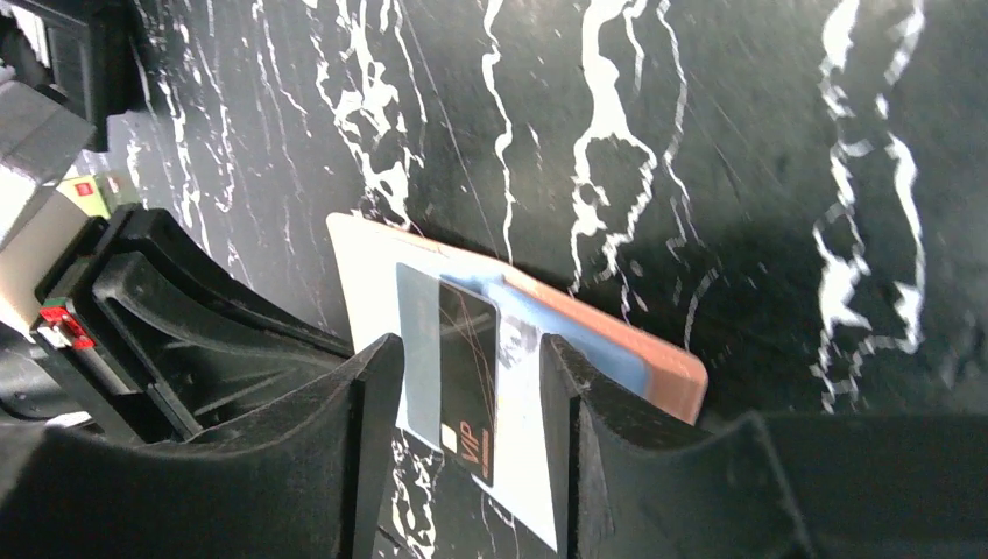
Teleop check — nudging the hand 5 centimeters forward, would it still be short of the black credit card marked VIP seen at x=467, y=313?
nope
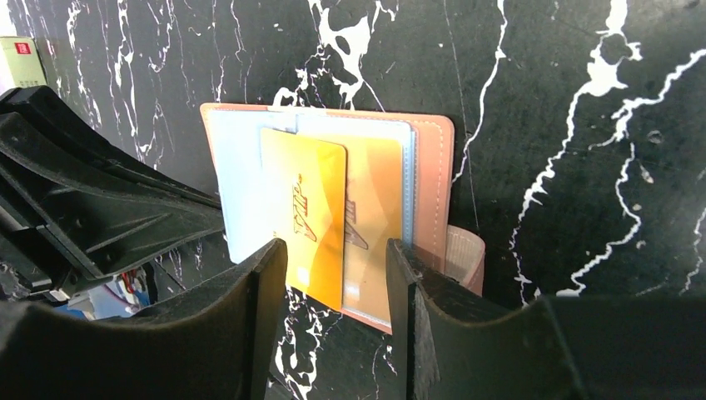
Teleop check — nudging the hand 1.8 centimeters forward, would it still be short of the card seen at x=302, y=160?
yep
